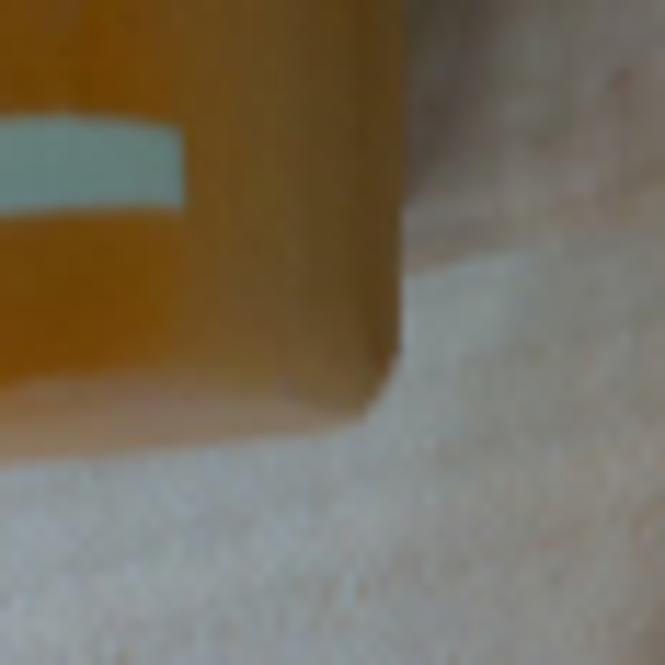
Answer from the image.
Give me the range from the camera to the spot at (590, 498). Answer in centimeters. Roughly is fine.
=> About 13 centimeters
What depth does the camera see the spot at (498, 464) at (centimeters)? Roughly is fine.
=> About 12 centimeters
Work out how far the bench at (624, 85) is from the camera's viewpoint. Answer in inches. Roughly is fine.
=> About 4 inches
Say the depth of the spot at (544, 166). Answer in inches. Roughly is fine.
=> About 4 inches
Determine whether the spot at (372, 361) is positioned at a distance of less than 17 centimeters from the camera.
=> Yes
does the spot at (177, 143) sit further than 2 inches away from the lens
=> Yes
